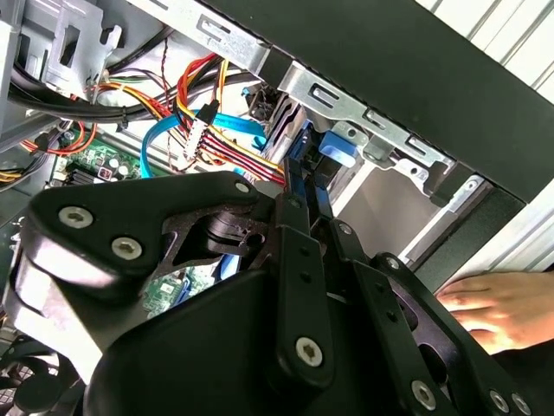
The surface at (233, 347) sits 6.7 cm from the camera.
The z-distance from the camera to the surface at (81, 78) is 23.3 cm.
The camera is separated from the surface at (312, 342) by 6.8 cm.
The surface at (106, 189) sits 8.2 cm from the camera.
Measured point to point, the surface at (81, 78) and the surface at (291, 353) are 24.6 cm apart.
